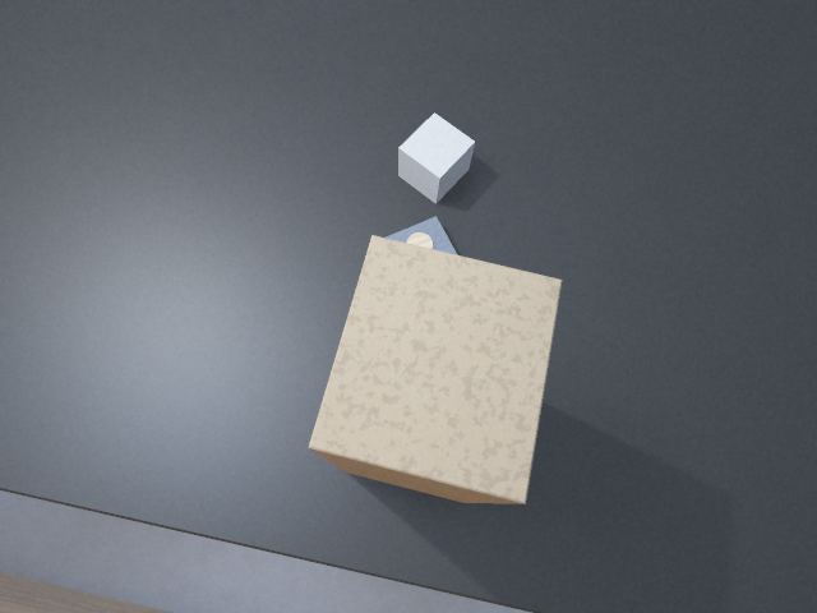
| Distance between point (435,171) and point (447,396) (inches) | 11.3 |
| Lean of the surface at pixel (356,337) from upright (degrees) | 90 |
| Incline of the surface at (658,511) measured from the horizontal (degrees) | 0 |
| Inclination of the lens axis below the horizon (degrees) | 70 |
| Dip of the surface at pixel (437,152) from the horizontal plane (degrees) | 0 |
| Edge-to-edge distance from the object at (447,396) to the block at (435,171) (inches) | 5.9 |
